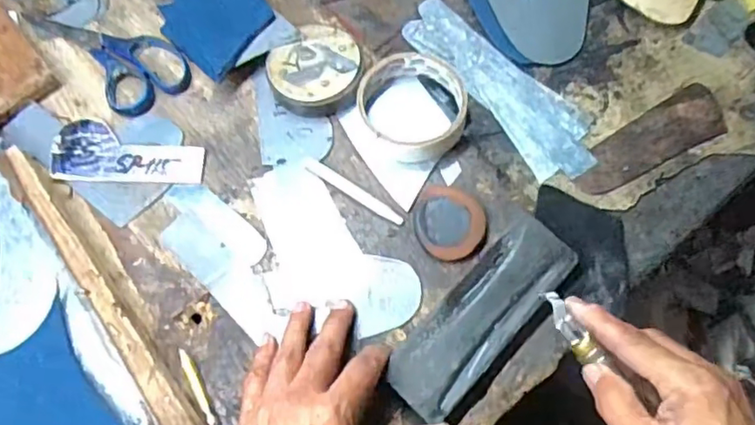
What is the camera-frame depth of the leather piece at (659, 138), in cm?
46.6
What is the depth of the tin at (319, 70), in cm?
47.2
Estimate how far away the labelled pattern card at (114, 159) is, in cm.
47.0
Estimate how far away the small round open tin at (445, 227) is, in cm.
42.4
